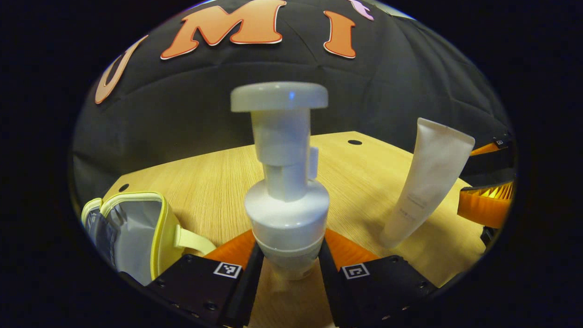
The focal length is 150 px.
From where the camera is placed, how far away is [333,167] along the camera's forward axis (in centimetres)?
34.2

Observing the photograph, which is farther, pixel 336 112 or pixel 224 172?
pixel 336 112

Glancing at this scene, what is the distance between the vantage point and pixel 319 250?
99 millimetres

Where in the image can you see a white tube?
[430, 184]

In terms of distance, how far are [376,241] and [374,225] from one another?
0.102 ft

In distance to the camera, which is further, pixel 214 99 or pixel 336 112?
pixel 336 112

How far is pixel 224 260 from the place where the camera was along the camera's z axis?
0.073 metres

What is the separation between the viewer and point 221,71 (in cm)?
33.0

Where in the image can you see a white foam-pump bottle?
(285, 184)

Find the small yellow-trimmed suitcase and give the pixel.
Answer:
(129, 228)

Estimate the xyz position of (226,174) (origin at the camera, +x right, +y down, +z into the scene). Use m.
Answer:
(-0.155, 0.026, 0.328)

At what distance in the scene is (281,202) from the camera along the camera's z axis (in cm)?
7.9

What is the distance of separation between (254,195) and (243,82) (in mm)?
449

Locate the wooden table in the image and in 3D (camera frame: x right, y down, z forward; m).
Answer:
[213, 174], at (-0.188, 0.029, 0.324)

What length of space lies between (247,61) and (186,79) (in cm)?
19.8

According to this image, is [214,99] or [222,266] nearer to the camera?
[222,266]

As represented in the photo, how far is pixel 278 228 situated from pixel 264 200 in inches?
0.78

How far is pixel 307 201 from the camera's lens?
0.079 meters

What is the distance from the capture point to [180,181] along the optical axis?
29.7 centimetres

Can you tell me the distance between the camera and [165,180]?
0.298 meters

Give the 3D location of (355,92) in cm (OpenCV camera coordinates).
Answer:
(26.7, -34.6, 52.1)
